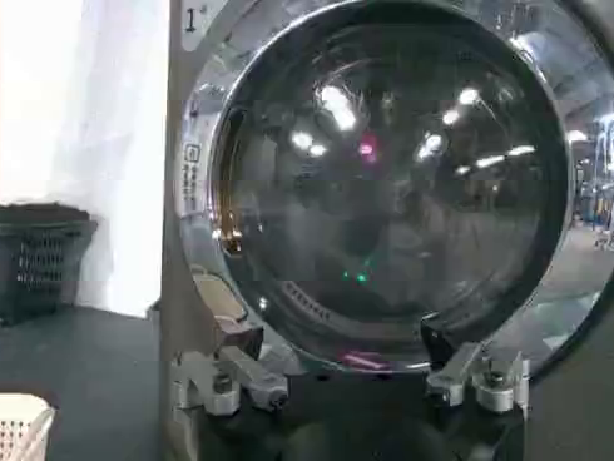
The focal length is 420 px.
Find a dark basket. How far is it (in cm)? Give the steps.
Position in the image: (8, 258)
Opposite edges: (5, 325), (14, 204)
Size in pixels = sqrt((14 - 5)^2 + (325 - 204)^2) = 121 px
Actual size: about 44.2 cm
Depth = focal length * actual size / size in pixels = 420 * 44.2 / 121 = 153.4 cm
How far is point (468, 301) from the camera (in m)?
0.55
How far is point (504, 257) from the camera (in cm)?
52.0
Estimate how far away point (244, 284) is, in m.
0.58
